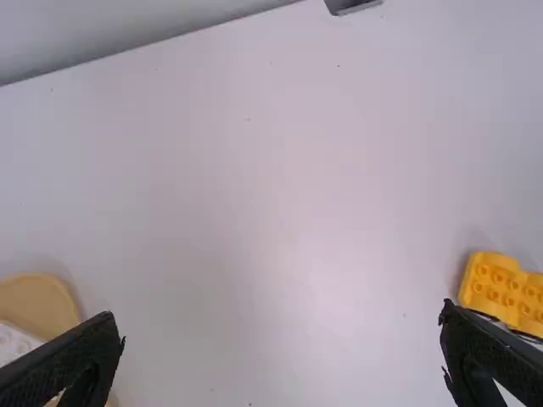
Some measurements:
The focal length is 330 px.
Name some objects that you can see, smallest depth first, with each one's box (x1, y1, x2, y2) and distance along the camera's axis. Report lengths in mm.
1. round wooden board: [0, 274, 81, 341]; 270 mm
2. yellow toy block: [458, 252, 543, 338]; 295 mm

